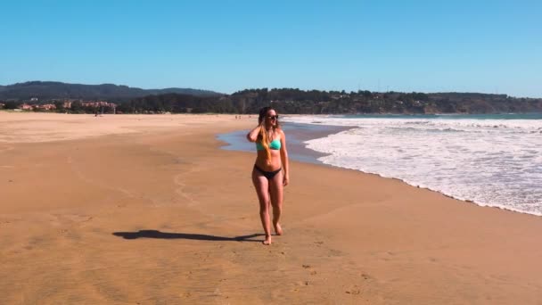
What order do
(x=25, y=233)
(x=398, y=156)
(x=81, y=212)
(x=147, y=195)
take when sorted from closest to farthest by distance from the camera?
(x=25, y=233), (x=81, y=212), (x=147, y=195), (x=398, y=156)

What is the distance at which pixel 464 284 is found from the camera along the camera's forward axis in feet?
13.6

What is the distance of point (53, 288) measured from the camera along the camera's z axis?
12.6 feet

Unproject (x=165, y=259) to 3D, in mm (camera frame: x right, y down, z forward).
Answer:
(-1054, 1071, 4699)

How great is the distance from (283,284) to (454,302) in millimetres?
1380

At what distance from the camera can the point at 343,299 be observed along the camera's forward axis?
12.3ft

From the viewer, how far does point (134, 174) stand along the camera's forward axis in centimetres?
1069

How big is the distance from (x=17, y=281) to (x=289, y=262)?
2.44 metres

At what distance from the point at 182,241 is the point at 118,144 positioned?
15.5 meters

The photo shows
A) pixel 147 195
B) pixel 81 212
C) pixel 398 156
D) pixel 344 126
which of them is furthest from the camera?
pixel 344 126

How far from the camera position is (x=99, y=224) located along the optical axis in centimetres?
619

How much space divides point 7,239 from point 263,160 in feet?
9.95

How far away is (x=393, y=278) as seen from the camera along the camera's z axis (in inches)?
167

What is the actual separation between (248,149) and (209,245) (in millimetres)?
14383

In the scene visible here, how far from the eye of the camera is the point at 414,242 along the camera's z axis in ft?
18.2

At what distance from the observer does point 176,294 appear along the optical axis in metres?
3.77

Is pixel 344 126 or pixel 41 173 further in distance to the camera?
pixel 344 126

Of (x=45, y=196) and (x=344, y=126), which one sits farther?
(x=344, y=126)

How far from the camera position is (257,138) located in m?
5.54

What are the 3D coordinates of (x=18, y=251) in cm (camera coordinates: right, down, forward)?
(-261, 103, 488)

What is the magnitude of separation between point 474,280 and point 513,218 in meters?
3.08

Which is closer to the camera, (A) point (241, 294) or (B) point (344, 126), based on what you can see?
(A) point (241, 294)

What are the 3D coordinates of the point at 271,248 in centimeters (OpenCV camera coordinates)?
(0, 106, 522)
